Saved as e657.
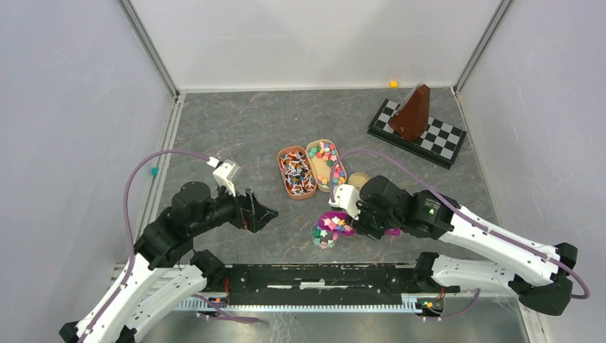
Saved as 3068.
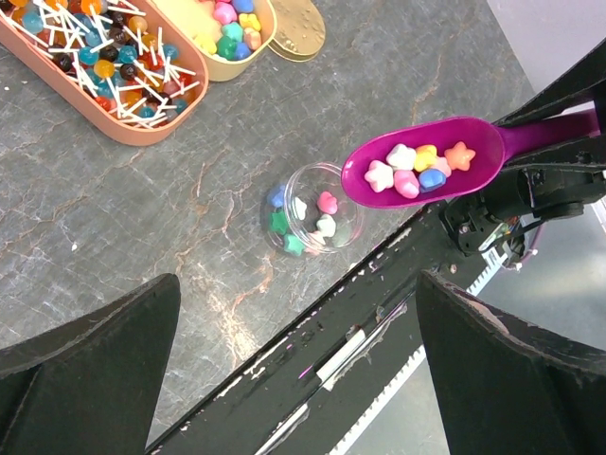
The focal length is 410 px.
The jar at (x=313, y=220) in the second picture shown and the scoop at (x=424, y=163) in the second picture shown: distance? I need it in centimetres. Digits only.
14.5
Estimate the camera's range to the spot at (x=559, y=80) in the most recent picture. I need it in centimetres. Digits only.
26.0
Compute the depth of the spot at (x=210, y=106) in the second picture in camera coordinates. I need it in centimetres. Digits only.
39.4
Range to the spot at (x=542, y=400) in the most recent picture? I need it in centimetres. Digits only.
7.1
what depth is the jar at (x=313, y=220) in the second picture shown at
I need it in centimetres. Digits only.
42.6
